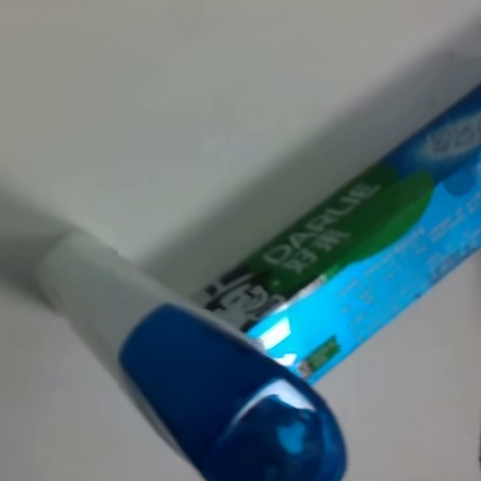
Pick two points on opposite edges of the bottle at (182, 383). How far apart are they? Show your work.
Actual size ≈ 3.4 cm
Endpoints: (147, 420), (234, 330)
Size in the image = √((234 − 147)² + (420 − 330)²) = 125 px
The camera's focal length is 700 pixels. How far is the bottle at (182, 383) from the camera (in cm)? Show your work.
Depth = focal length × actual size ÷ size in the image = 700 × 3.4 ÷ 125 = 19.0 cm
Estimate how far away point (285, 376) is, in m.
0.168
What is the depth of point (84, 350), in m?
0.311
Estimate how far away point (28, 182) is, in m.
0.290
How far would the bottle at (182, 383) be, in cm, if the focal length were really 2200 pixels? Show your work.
Depth = focal length × actual size ÷ size in the image = 2200 × 3.4 ÷ 125 = 59.8 cm
